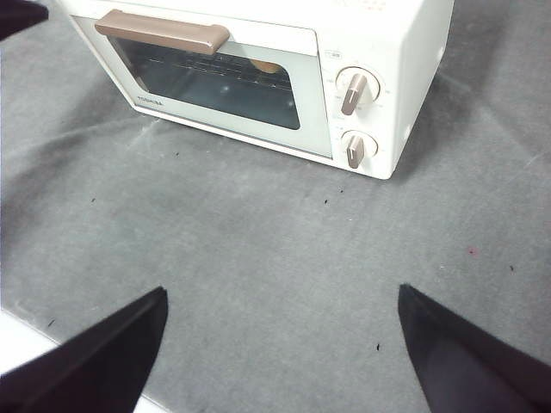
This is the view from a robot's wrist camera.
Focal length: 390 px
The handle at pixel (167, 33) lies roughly 29.3cm from the fingertips.
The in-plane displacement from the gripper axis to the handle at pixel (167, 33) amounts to 9.9cm left and 8.8cm up.
